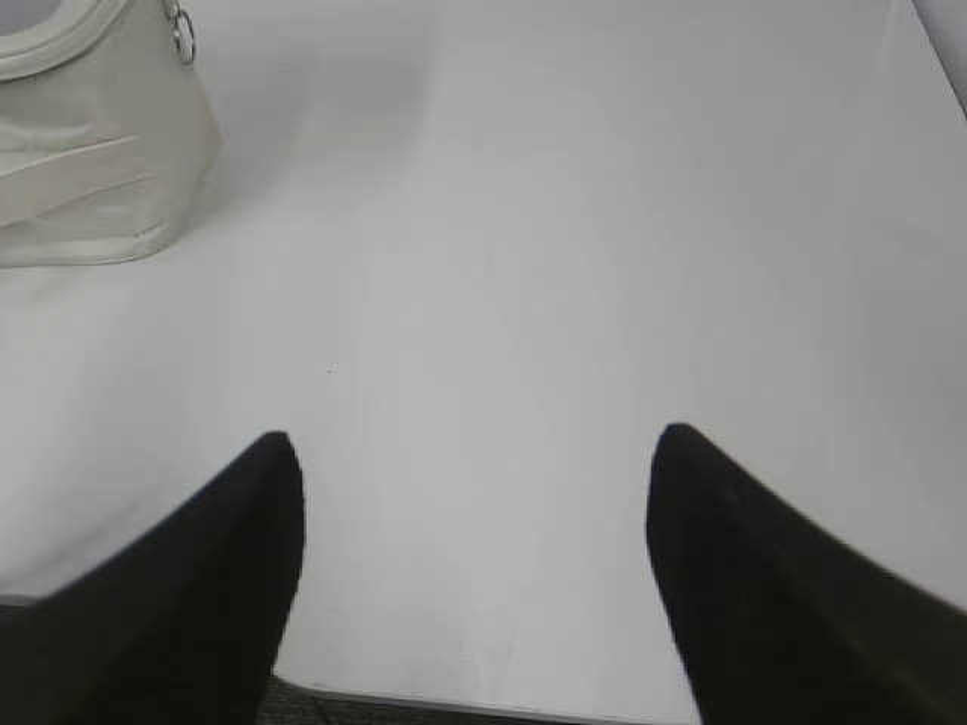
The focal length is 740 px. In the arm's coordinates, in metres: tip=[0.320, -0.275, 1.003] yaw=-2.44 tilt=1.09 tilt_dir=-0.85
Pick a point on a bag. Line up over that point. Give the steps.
Bag: at (91, 136)
Where the gripper would land: below the image
Offset right in the image ≈ -0.199 m
Offset up in the image ≈ 0.269 m
Image right, in the arm's axes = (cos(yaw), sin(yaw)) = (cos(-2.44), sin(-2.44)) = (-0.764, -0.645)
Image up, in the arm's axes = (-sin(yaw), cos(yaw)) = (0.645, -0.764)
Move = offset right * image right + offset up * image up = -0.199 * (-0.764, -0.645) + 0.269 * (0.645, -0.764) = (0.326, -0.077) m
Target = tip + move = (0.320, -0.275) + (0.326, -0.077) = (0.646, -0.352) m
Distance to move = sqrt(0.326^2 + (-0.077)^2) = 0.335 m
Lined up before moving (within 0.02 m)? 0.335 >= 0.02, so no
